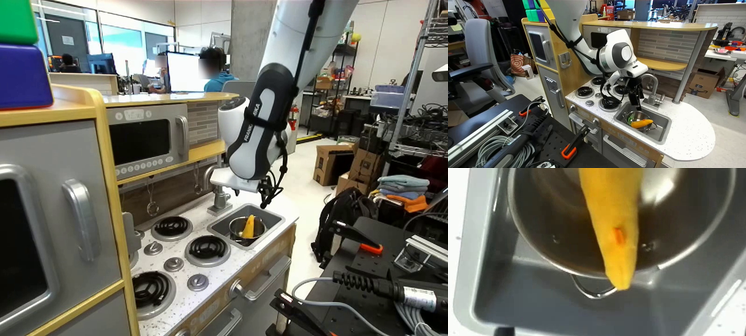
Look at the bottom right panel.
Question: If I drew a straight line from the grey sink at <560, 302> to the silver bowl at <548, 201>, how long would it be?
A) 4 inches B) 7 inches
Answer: A

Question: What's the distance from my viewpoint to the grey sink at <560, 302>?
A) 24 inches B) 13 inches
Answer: B

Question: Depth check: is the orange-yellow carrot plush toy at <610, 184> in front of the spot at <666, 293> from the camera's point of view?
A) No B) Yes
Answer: B

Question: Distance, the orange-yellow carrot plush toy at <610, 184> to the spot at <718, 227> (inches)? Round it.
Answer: 4 inches.

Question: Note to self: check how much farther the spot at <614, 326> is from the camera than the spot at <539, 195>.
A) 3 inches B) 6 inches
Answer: A

